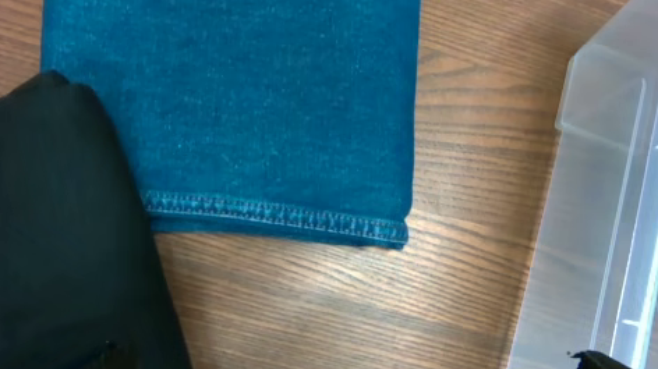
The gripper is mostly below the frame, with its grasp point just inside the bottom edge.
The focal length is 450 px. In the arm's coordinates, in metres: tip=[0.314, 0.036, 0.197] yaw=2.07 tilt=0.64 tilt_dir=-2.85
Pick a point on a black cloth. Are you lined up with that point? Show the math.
Black cloth: at (36, 281)
Going straight down, the gripper lands at: (302, 309)
Offset right in the image ≈ -0.133 m
Offset up in the image ≈ 0.015 m
Image right, in the arm's axes = (cos(yaw), sin(yaw)) = (cos(2.07), sin(2.07)) = (-0.479, 0.878)
Image up, in the arm's axes = (-sin(yaw), cos(yaw)) = (-0.878, -0.479)
Move = offset right × image right + offset up × image up = -0.133 × (-0.479, 0.878) + 0.015 × (-0.878, -0.479) = (0.051, -0.124) m
Target = tip + move = (0.314, 0.036) + (0.051, -0.124) = (0.365, -0.088) m
Length of the move = √(0.051² + (-0.124)²) = 0.134 m
Lined up (within 0.02 m)? 0.134 ≥ 0.02, so no
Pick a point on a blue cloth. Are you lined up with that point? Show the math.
Blue cloth: at (241, 53)
Going straight down, the gripper lands at: (302, 309)
Offset right in the image ≈ -0.042 m
Offset up in the image ≈ 0.147 m
Image right, in the arm's axes = (cos(yaw), sin(yaw)) = (cos(2.07), sin(2.07)) = (-0.479, 0.878)
Image up, in the arm's axes = (-sin(yaw), cos(yaw)) = (-0.878, -0.479)
Move = offset right × image right + offset up × image up = -0.042 × (-0.479, 0.878) + 0.147 × (-0.878, -0.479) = (-0.109, -0.107) m
Target = tip + move = (0.314, 0.036) + (-0.109, -0.107) = (0.205, -0.071) m
Length of the move = √((-0.109)² + (-0.107)²) = 0.153 m
Lined up (within 0.02 m)? 0.153 ≥ 0.02, so no
